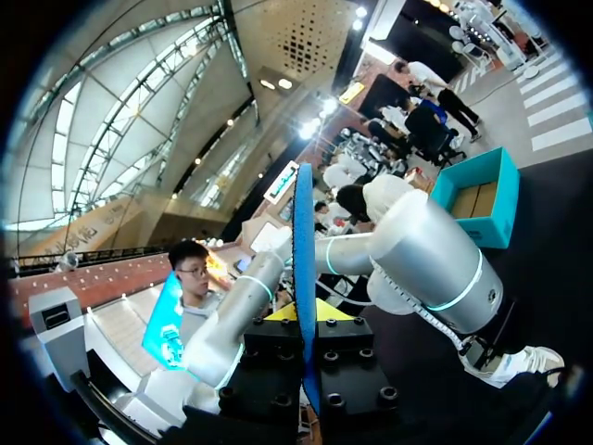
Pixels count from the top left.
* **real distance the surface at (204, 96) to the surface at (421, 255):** 5.8 m.
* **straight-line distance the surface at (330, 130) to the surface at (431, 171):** 3.9 m.
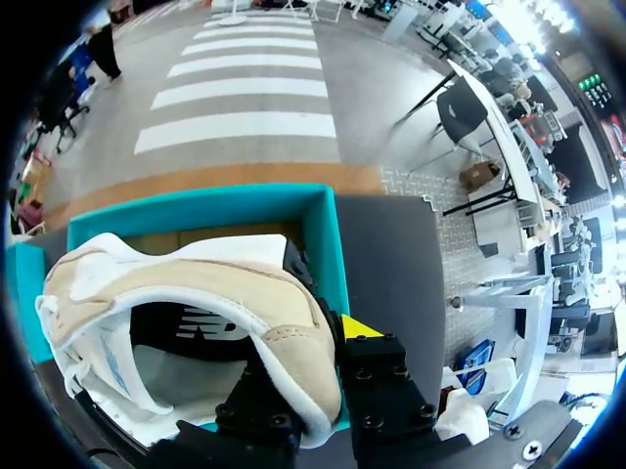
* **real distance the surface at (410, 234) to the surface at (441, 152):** 1.8 m.
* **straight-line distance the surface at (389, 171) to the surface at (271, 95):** 1.1 m.
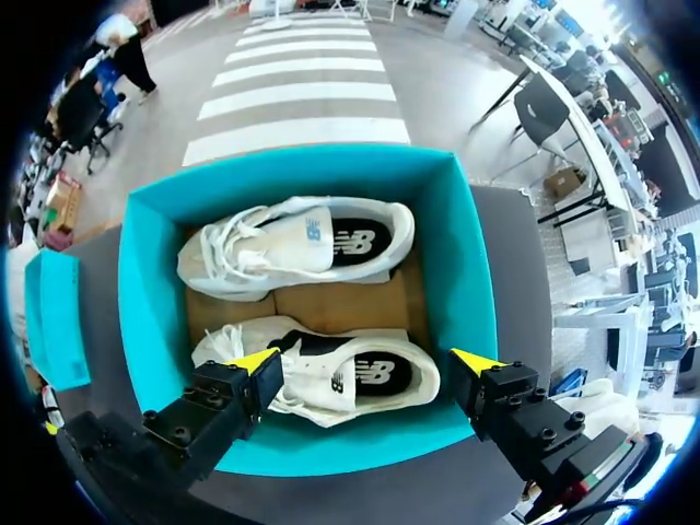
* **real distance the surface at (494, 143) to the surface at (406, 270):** 1.8 m.
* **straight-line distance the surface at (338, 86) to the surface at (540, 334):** 1.8 m.
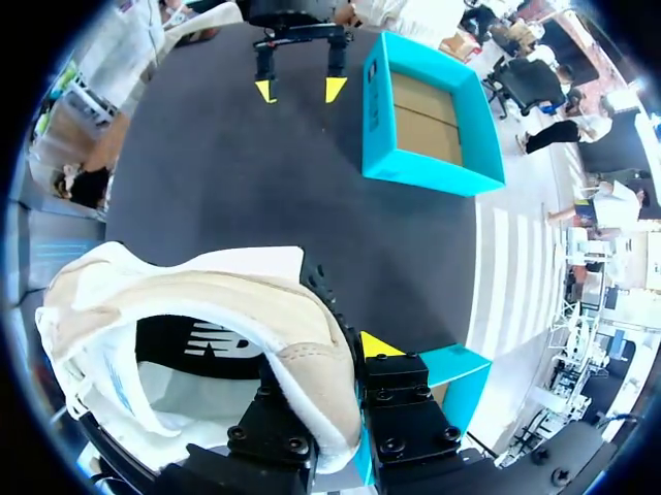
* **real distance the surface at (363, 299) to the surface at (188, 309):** 0.4 m.
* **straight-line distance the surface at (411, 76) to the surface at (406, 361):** 0.7 m.
